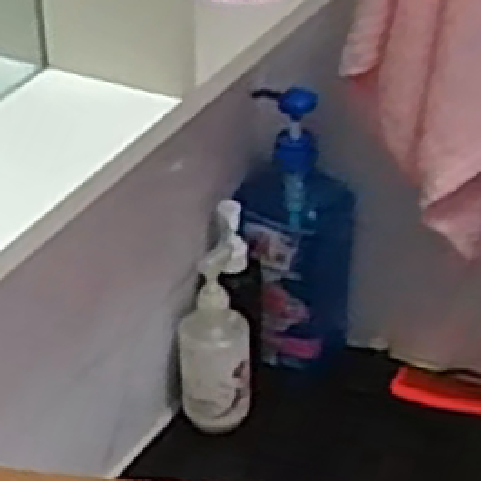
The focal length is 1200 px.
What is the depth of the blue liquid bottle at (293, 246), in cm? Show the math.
Edge pixels: (272, 89), (318, 365)
True span ≈ 24.0 cm
Span in pixels = √((318 − 272)² + (365 − 89)²) = 280 px
Depth = focal length × true span ÷ span in pixels = 1200 × 24.0 ÷ 280 = 102.9 cm
